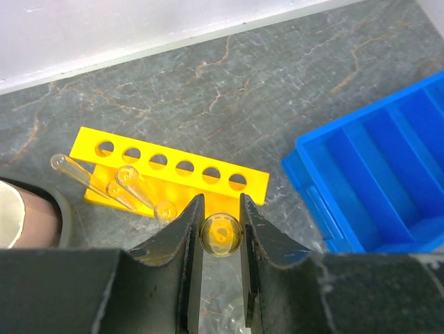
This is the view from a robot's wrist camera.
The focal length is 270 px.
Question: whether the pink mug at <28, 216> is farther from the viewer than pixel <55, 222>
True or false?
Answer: False

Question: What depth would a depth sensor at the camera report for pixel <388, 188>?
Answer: Around 43.0 cm

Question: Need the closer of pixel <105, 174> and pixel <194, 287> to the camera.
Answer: Pixel <194, 287>

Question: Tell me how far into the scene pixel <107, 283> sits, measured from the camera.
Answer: Around 3.7 cm

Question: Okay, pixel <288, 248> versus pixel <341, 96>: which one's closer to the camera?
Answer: Pixel <288, 248>

